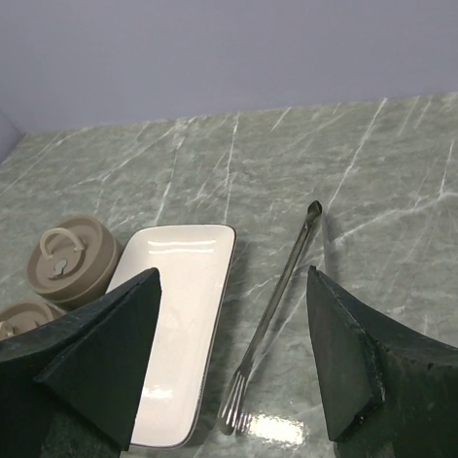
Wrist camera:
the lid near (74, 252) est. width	113 millimetres
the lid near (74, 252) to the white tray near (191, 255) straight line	145 millimetres
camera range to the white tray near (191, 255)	476 millimetres
